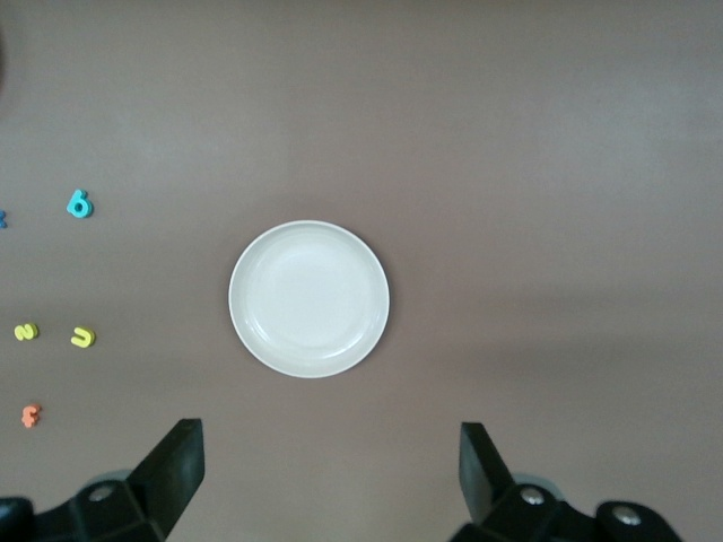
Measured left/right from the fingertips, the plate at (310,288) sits 0.05 m left.
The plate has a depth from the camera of 0.56 m.
